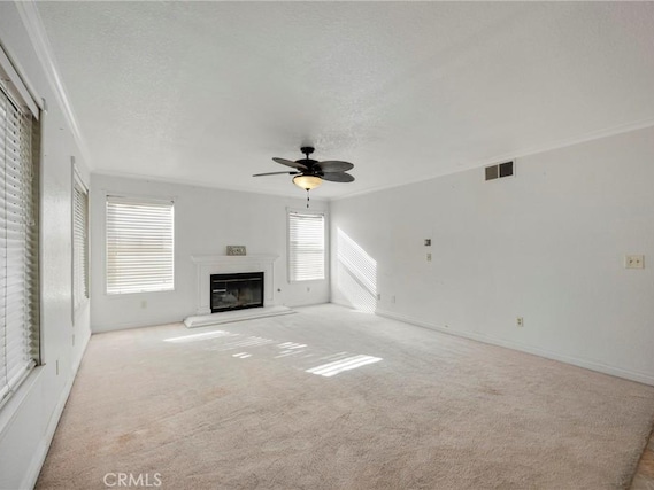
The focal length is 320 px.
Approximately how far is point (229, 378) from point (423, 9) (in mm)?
3289

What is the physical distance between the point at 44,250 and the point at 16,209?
42cm

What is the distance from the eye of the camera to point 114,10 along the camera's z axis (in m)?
1.65

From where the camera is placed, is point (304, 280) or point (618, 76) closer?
point (618, 76)

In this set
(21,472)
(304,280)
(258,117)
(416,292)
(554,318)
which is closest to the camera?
(21,472)

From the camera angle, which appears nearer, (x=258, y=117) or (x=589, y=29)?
(x=589, y=29)

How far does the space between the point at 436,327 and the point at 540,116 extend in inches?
128

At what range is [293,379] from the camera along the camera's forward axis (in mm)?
3122

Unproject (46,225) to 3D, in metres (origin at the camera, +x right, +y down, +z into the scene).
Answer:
(-1.82, -0.13, 2.14)

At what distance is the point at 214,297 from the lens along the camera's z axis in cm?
594

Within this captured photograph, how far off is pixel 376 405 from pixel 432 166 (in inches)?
132

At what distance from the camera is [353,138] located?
3.37 m

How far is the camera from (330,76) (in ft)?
7.19

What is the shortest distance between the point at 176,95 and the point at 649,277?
4467 millimetres

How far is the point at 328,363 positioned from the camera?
355 cm

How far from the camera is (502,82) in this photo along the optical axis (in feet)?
7.34

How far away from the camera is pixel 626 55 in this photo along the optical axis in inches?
74.8

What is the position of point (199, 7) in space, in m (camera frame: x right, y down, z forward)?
(-0.63, -1.19, 1.61)

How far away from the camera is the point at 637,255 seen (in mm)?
2922

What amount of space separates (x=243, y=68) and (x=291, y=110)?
654 millimetres

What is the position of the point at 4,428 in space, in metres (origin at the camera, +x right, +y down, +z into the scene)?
(-1.33, 0.76, 1.37)

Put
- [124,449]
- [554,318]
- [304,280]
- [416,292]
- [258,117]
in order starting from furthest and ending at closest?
[304,280]
[416,292]
[554,318]
[258,117]
[124,449]

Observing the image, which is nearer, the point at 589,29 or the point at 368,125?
the point at 589,29
